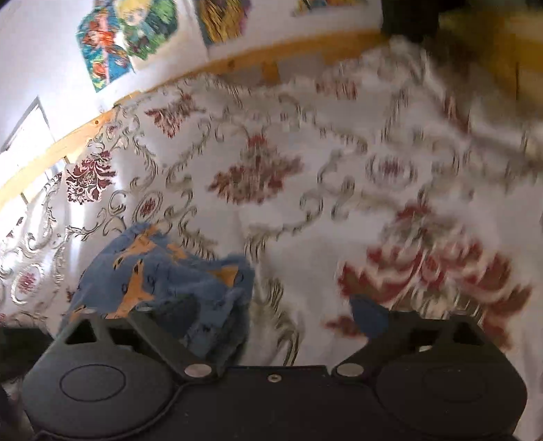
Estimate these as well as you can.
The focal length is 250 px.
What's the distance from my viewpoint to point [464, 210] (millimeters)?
200 millimeters
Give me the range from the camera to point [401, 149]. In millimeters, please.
319 millimeters
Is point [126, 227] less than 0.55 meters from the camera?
Yes
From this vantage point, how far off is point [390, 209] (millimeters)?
240 millimeters
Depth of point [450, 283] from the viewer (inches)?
6.1 inches
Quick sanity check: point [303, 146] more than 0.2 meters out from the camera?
Yes
